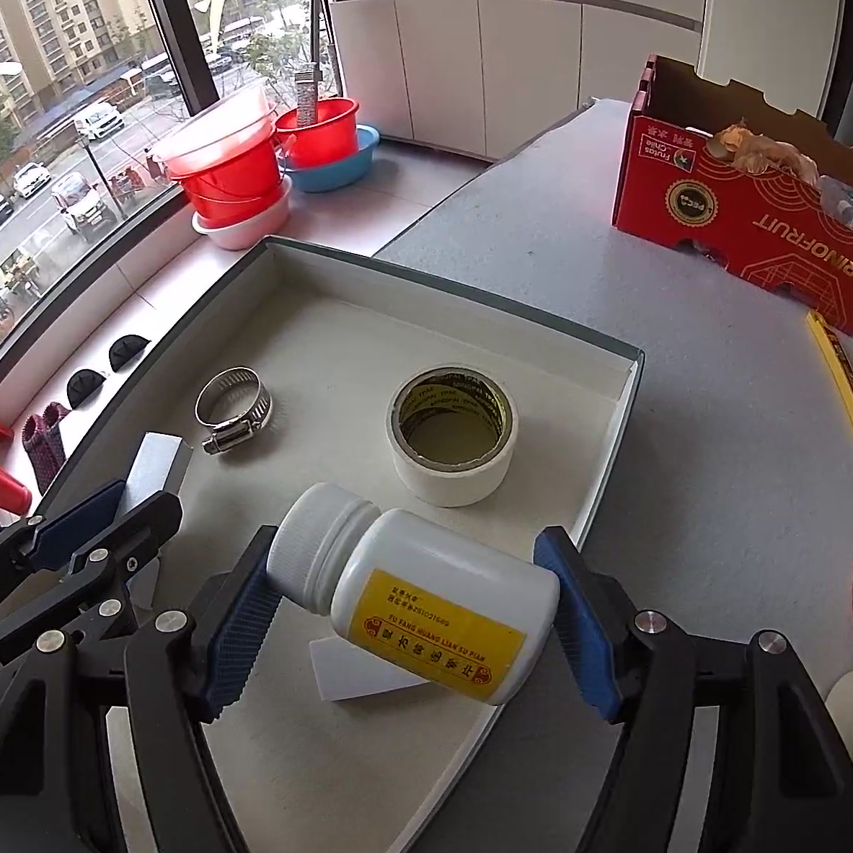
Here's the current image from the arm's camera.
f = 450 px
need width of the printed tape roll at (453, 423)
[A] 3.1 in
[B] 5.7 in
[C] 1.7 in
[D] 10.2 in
C
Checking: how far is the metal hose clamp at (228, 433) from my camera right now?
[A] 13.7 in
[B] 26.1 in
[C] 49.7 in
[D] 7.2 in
D
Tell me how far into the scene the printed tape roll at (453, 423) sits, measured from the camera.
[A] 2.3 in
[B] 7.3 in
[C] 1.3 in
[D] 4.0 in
B
